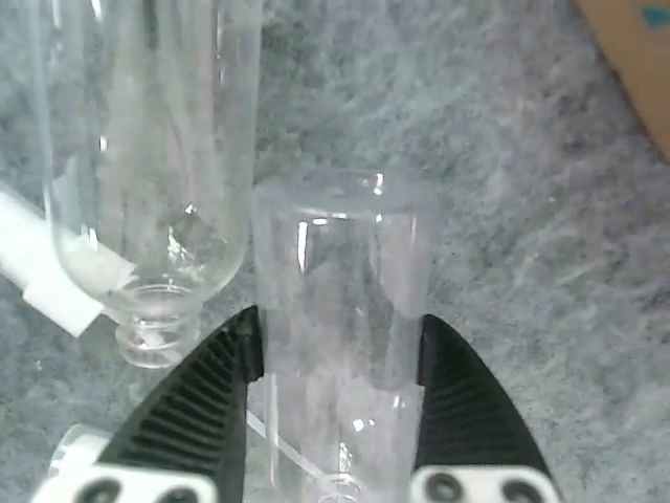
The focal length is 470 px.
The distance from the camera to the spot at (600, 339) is 15 cm.
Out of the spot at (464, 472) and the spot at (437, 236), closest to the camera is the spot at (464, 472).
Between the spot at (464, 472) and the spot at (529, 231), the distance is 8 cm.
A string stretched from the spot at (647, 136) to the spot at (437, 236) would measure 6 cm.
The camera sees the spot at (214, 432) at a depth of 9 cm.
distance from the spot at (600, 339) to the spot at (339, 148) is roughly 10 cm
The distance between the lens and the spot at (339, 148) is 13 cm.
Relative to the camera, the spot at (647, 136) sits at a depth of 13 cm.
